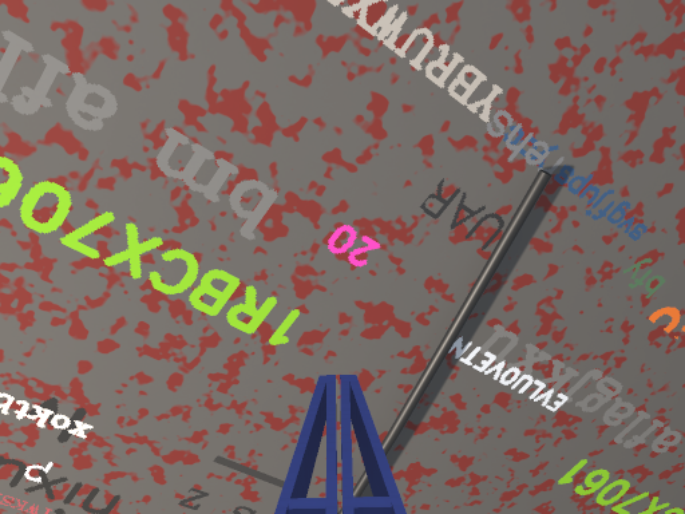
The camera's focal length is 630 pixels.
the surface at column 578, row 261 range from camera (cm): 20
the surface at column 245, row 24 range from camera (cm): 15
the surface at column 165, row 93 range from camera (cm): 16
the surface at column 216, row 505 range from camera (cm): 23
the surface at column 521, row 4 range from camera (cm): 16
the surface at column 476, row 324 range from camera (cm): 20
